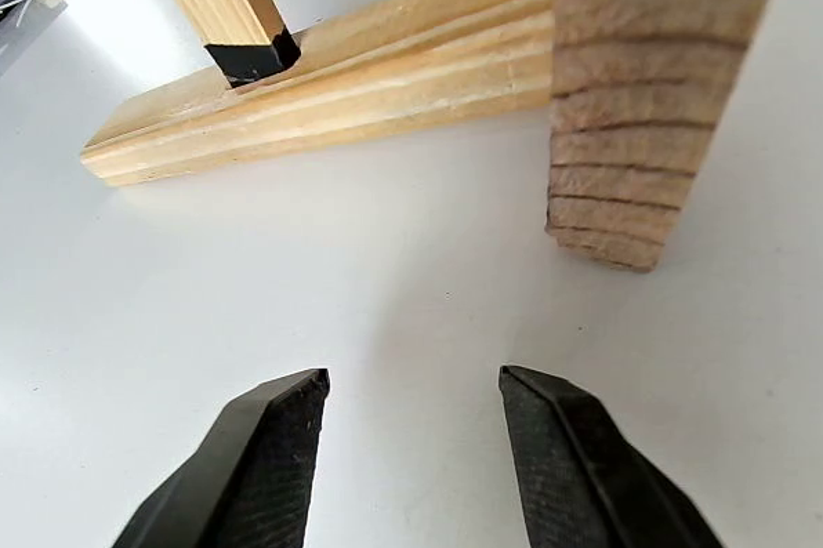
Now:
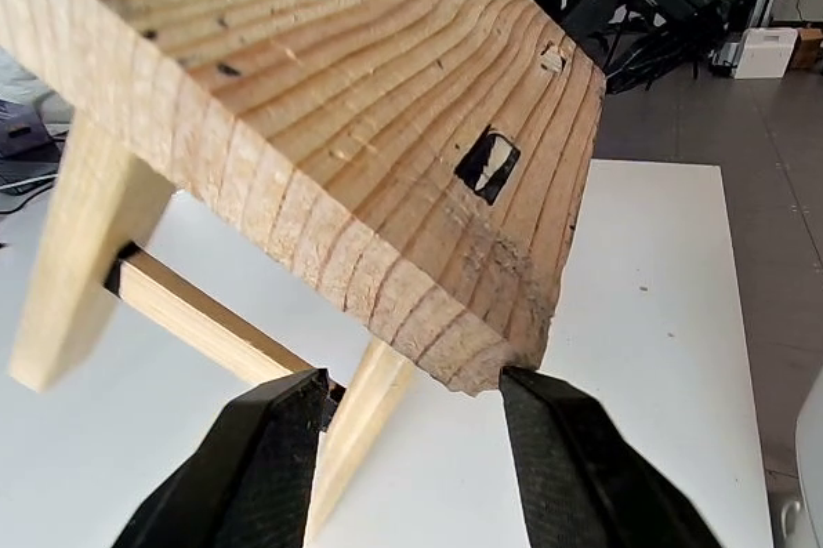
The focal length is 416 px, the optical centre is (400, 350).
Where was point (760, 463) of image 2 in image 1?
out of view
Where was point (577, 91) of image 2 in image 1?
out of view
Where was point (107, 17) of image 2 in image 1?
out of view
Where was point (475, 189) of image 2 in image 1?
out of view
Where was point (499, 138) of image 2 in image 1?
out of view
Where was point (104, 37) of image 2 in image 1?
out of view
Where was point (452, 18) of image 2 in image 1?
out of view
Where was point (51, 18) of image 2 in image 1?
out of view
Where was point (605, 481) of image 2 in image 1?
on the gripper
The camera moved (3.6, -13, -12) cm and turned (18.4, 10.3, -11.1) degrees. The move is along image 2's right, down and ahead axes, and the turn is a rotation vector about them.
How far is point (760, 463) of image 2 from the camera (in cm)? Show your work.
In image 1: out of view, so can't triangulate
Depth ≈ 26.8 cm
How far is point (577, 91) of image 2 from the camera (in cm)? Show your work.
In image 1: out of view, so can't triangulate
Depth ≈ 20.1 cm
